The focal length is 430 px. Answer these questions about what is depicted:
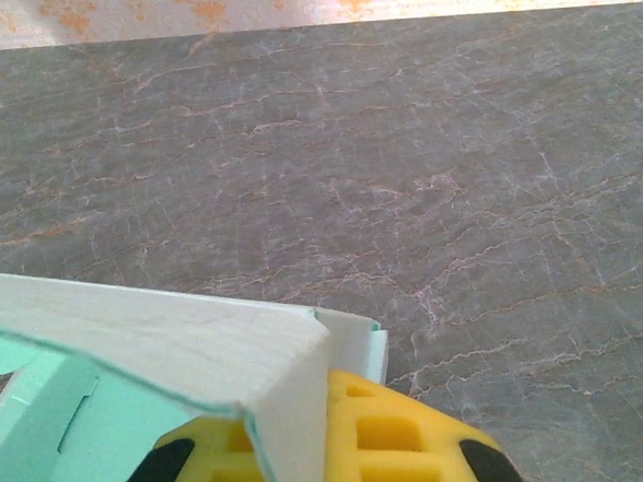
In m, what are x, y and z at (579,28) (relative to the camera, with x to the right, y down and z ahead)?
(0.220, -0.181, 0.355)

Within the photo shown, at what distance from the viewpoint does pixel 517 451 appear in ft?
0.59

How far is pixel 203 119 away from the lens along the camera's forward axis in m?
0.34

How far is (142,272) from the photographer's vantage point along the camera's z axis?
0.852 feet

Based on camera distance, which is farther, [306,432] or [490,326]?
[490,326]

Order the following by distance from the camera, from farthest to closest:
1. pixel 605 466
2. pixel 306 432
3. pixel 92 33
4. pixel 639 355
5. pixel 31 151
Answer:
pixel 92 33 → pixel 31 151 → pixel 639 355 → pixel 605 466 → pixel 306 432

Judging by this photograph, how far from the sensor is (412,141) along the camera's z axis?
0.977 feet

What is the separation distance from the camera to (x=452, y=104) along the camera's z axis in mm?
316

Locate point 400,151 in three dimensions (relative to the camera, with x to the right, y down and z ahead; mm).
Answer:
(55, -62, 293)

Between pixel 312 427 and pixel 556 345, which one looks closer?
pixel 312 427

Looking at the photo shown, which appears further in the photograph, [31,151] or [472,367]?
[31,151]

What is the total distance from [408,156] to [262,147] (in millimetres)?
106

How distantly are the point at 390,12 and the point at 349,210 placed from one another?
24.0 centimetres

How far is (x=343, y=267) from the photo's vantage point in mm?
245

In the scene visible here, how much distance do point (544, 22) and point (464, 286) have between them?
0.28m

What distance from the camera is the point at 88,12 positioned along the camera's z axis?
1.381ft

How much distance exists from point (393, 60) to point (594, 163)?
17.9 cm

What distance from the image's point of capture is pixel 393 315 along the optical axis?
0.22m

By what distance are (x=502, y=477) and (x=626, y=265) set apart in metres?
0.22

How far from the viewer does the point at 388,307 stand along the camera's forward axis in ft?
0.74

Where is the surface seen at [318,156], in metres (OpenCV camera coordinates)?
(-0.002, -0.059, 0.300)

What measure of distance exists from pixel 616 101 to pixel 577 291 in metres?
0.17

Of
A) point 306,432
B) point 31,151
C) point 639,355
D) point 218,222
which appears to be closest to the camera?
point 306,432
